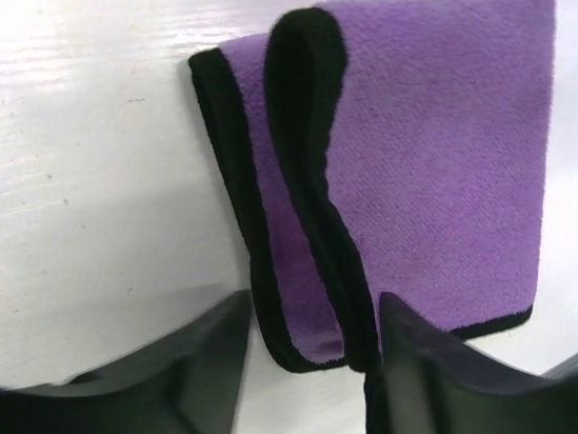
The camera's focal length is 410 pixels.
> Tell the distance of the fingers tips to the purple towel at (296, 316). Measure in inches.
0.6 inches
